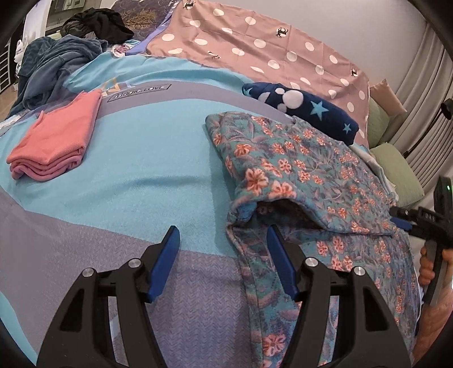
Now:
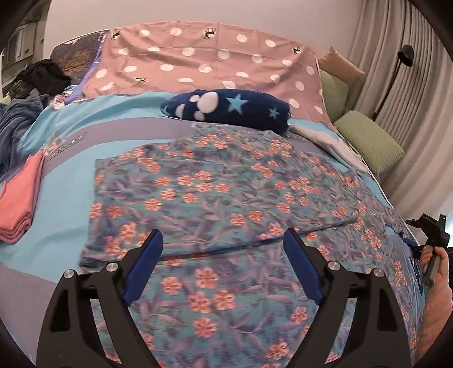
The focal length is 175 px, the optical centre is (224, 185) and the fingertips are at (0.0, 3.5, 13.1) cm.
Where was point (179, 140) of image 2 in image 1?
[288, 125]
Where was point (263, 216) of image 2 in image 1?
[346, 214]
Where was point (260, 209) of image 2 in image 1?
[344, 207]
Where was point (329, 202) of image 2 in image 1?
[379, 215]
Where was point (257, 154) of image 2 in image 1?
[342, 159]
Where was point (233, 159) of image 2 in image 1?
[328, 157]
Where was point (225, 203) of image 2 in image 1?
[322, 196]
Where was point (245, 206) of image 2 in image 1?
[334, 203]
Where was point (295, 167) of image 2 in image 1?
[362, 178]
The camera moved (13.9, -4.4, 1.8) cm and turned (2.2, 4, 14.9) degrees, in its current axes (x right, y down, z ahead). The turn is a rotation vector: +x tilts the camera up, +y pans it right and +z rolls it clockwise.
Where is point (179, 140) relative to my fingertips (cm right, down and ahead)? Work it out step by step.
Match in image 1: (288, 125)
Lens distortion: too large to triangulate
Estimated depth ≈ 28.2 cm
Right of the camera ≈ -7.6 cm
Down from the camera ≈ -7.5 cm
Offset = (right, down, depth) − fingertips = (-7.6, -7.5, 28.2) − (0.0, 3.5, 13.1) = (-7.6, -11.0, 15.1) cm
Between the fingers? no
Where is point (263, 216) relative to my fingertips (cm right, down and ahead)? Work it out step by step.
Match in image 1: (346, 214)
Lens distortion: too large to triangulate
Estimated depth ≈ 20.8 cm
Right of the camera = (x − centre x) × depth ÷ focal length = (263 − 224) × 20.8 ÷ 175 = 4.6 cm
Down from the camera = (y − centre y) × depth ÷ focal length = (216 − 185) × 20.8 ÷ 175 = 3.7 cm
Offset = (right, down, depth) − fingertips = (4.6, 3.7, 20.8) − (0.0, 3.5, 13.1) = (4.6, 0.2, 7.7) cm
Between the fingers? no
